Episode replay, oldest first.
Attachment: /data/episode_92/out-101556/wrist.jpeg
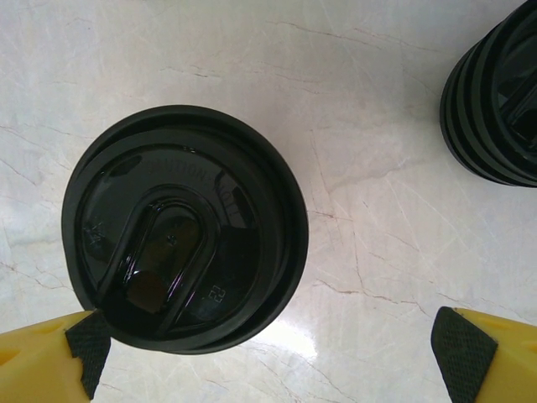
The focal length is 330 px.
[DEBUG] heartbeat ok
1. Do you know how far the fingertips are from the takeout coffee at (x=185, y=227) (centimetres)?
Around 3.9 cm
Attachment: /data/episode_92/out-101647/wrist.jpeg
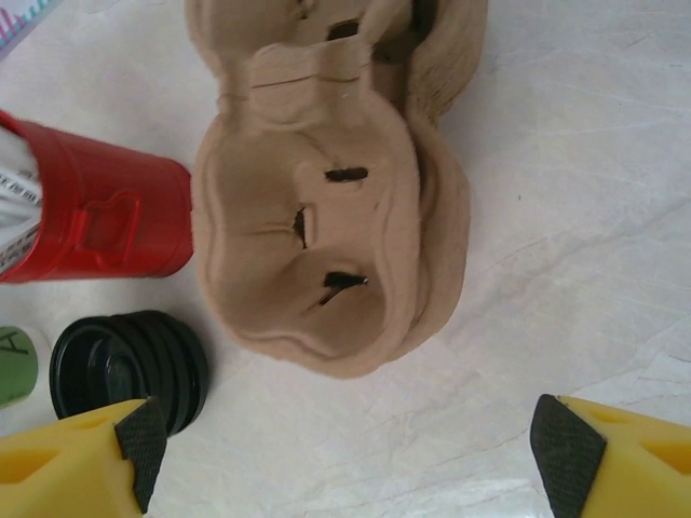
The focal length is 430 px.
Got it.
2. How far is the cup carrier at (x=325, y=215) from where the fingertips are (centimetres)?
Around 12.3 cm
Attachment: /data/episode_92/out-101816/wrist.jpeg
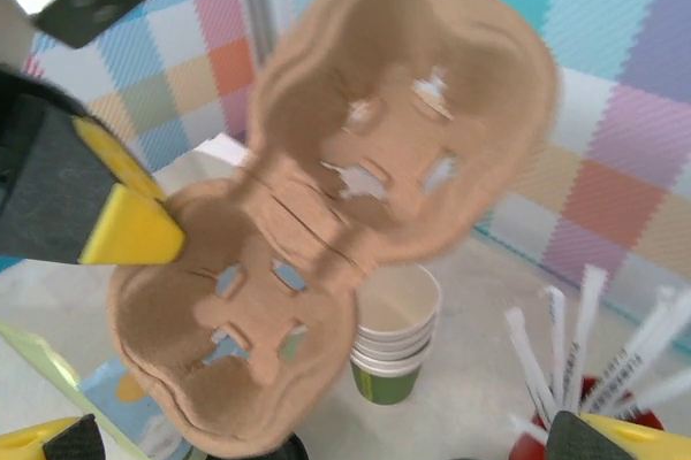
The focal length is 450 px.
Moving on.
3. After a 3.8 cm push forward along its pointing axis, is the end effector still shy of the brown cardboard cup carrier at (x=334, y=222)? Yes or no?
Yes
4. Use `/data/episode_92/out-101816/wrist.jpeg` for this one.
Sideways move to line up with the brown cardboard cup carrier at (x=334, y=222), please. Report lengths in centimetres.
Right by 0.5 cm
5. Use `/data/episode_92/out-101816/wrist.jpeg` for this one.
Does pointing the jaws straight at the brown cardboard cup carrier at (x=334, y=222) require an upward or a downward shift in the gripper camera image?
Up
